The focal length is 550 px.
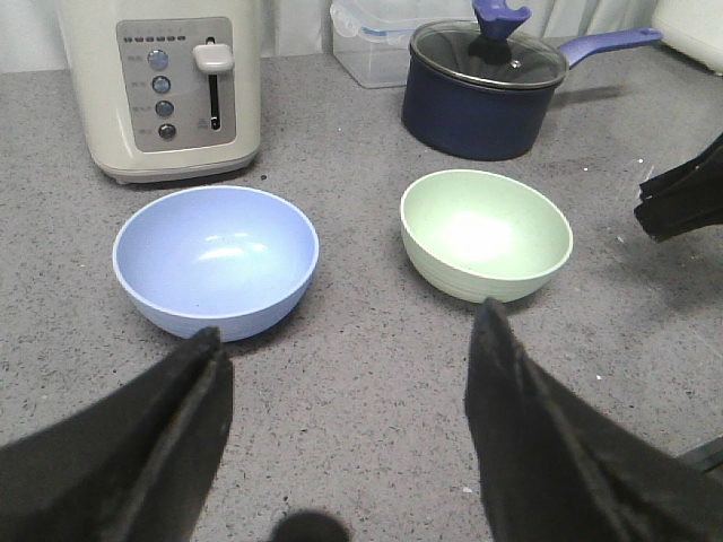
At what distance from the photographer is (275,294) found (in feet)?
1.340

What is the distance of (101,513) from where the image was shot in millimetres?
69

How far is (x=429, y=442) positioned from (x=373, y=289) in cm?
13.2

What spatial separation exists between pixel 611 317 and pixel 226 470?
31.2cm

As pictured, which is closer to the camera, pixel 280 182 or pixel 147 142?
pixel 147 142

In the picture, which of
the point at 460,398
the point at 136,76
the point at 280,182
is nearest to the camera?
the point at 460,398

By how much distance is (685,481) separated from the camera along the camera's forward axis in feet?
0.225

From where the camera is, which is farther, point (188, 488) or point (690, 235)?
point (690, 235)

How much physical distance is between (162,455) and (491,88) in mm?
517

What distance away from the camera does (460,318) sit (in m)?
0.425

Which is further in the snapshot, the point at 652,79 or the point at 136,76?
the point at 652,79

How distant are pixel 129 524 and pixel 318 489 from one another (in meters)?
0.263

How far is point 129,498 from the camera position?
74 mm

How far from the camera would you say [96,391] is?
34.6 centimetres

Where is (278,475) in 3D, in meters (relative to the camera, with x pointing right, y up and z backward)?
(-0.048, -0.132, -0.319)

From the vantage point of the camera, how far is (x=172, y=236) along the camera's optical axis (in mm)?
414

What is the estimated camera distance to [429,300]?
435mm

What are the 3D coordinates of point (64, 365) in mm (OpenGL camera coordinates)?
(-190, -76, -357)

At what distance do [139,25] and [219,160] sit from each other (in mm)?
132

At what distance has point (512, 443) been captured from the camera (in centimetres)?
9.5

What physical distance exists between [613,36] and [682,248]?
0.283 m

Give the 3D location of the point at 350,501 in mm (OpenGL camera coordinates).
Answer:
(-7, -143, -312)

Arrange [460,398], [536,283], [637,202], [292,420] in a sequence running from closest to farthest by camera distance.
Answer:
[292,420], [460,398], [536,283], [637,202]
